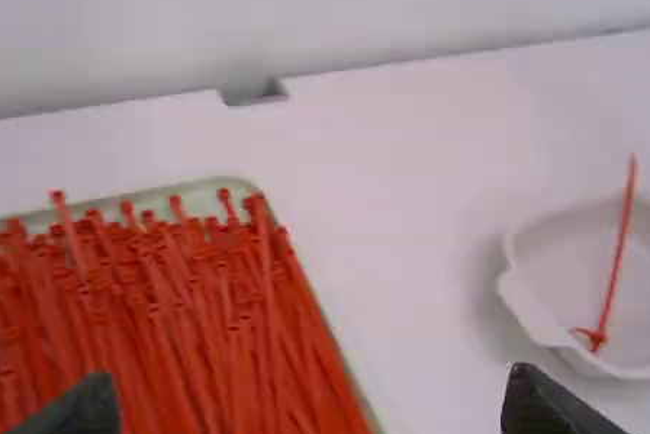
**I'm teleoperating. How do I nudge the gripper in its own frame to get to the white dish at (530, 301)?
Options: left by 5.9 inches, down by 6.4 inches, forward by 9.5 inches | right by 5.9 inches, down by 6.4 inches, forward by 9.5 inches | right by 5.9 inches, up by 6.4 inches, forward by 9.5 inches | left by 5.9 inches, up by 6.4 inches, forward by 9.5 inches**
right by 5.9 inches, down by 6.4 inches, forward by 9.5 inches

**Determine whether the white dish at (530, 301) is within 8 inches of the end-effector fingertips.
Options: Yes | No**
No

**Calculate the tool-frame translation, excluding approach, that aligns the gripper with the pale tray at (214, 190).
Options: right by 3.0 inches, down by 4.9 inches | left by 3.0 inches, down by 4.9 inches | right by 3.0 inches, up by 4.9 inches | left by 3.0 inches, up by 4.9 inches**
left by 3.0 inches, down by 4.9 inches

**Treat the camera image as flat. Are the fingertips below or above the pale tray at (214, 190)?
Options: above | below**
below

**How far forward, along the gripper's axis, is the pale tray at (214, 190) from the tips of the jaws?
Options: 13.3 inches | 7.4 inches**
13.3 inches

